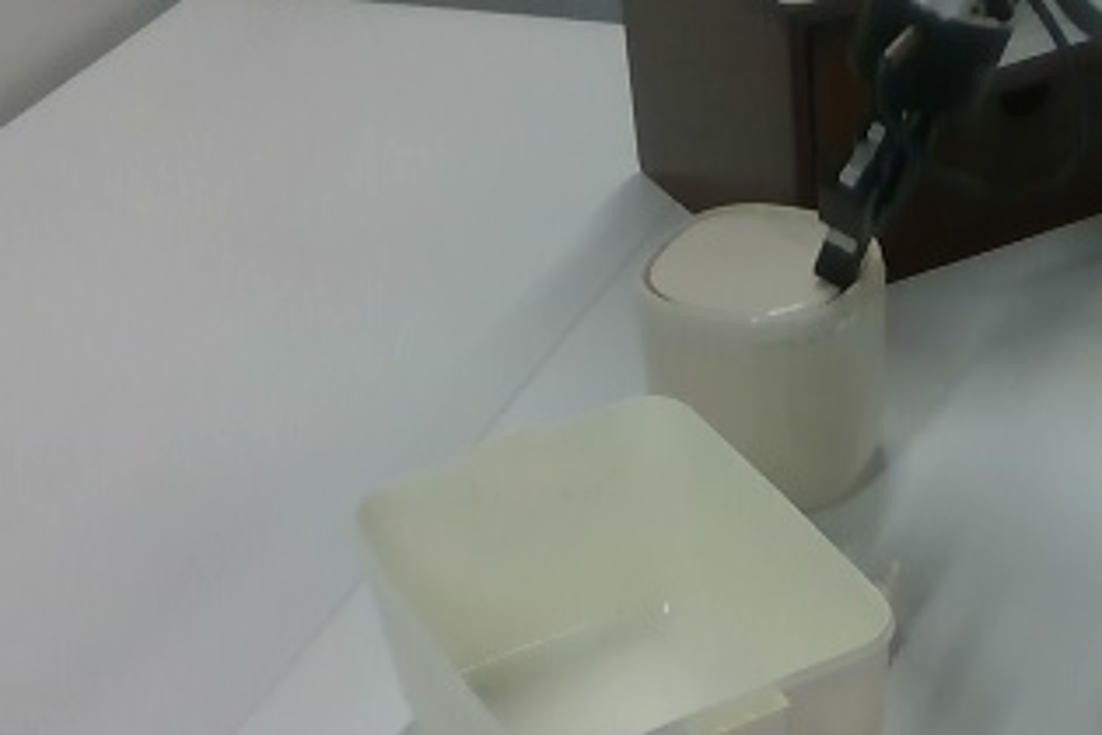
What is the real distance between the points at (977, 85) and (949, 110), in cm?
1.8
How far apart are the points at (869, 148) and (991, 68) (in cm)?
7.2
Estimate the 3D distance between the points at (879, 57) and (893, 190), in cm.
8.0
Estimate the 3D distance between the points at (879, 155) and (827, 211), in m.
0.046
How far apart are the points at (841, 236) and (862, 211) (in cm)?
6.1
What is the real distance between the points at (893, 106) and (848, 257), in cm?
10.6
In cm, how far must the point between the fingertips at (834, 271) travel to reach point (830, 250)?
2.4
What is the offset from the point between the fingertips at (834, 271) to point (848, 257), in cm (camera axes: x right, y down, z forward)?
0.7, -0.5, -2.5
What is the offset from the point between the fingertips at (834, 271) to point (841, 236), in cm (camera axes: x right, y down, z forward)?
0.3, -1.5, -2.8
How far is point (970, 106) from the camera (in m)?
1.068
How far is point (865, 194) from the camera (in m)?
1.066
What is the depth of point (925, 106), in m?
1.057
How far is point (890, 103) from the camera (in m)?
1.059
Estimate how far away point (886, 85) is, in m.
1.055
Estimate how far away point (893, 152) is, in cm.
107.7
